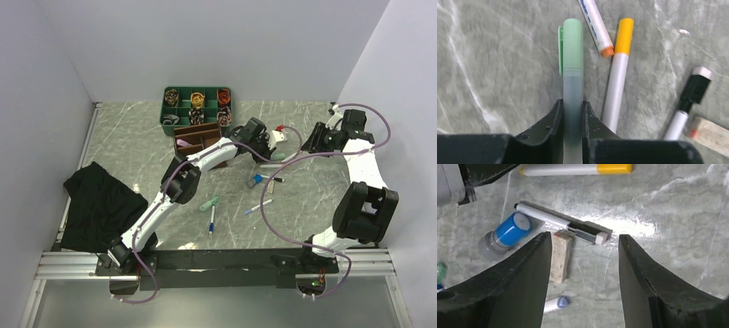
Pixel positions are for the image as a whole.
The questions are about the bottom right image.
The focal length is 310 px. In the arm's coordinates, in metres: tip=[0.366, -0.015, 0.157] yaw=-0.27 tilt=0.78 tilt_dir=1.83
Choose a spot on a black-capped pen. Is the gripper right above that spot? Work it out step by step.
Black-capped pen: pixel (553, 218)
Going straight down, the gripper lands at: (664, 189)
Gap right in the image ≈ -0.114 m
Gap up in the image ≈ -0.039 m
Image right, in the arm's axes = (cos(yaw), sin(yaw)) = (cos(-0.27), sin(-0.27)) = (0.964, -0.267)
Image up, in the arm's axes = (-sin(yaw), cos(yaw)) = (0.267, 0.964)
Move = gap right × image right + gap up × image up = -0.114 × (0.964, -0.267) + (-0.039) × (0.267, 0.964) = (-0.120, -0.007) m
Target = tip + move = (0.366, -0.015) + (-0.120, -0.007) = (0.246, -0.022) m
Length of the move = √((-0.120)² + (-0.007)²) = 0.120 m
Lined up (within 0.02 m)? 0.120 ≥ 0.02, so no
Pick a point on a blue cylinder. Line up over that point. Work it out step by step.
Blue cylinder: pixel (509, 233)
Going straight down, the gripper lands at: (664, 189)
Gap right in the image ≈ -0.158 m
Gap up in the image ≈ -0.055 m
Image right, in the arm's axes = (cos(yaw), sin(yaw)) = (cos(-0.27), sin(-0.27)) = (0.964, -0.267)
Image up, in the arm's axes = (-sin(yaw), cos(yaw)) = (0.267, 0.964)
Move = gap right × image right + gap up × image up = -0.158 × (0.964, -0.267) + (-0.055) × (0.267, 0.964) = (-0.167, -0.011) m
Target = tip + move = (0.366, -0.015) + (-0.167, -0.011) = (0.199, -0.026) m
Length of the move = √((-0.167)² + (-0.011)²) = 0.167 m
Lined up already (within 0.02 m)? 0.167 ≥ 0.02, so no
